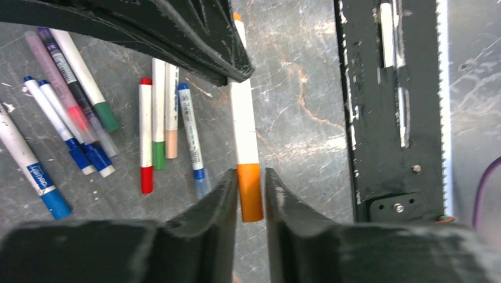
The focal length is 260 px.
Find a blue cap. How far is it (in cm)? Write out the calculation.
Position in the image: (54, 201)
Edge pixels: (48, 192), (65, 216)
Size in the image = √((65 − 48)² + (216 − 192)²) = 29 px
Actual size ≈ 3.1 cm
Depth = focal length × actual size ÷ size in the image = 260 × 3.1 ÷ 29 = 27.8 cm
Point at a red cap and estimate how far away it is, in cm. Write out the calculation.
Position in the image: (146, 170)
Edge pixels: (146, 167), (146, 193)
Size in the image = 193 − 167 = 26 px
Actual size ≈ 2.9 cm
Depth = focal length × actual size ÷ size in the image = 260 × 2.9 ÷ 26 = 29.0 cm
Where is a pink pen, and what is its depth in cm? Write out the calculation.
Position in the image: (33, 40)
Edge pixels: (28, 31), (92, 142)
Size in the image = √((92 − 28)² + (142 − 31)²) = 128 px
Actual size ≈ 11.8 cm
Depth = focal length × actual size ÷ size in the image = 260 × 11.8 ÷ 128 = 24.0 cm
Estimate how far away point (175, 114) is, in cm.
26.8
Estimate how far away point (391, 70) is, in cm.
29.5
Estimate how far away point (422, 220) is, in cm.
31.8
